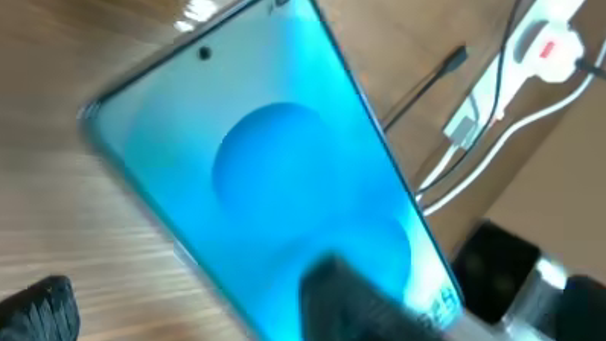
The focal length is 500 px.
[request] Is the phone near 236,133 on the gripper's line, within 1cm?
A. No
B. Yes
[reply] A
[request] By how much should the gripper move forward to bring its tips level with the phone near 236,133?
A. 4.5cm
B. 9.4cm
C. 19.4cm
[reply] A
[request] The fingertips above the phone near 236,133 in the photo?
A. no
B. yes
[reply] A
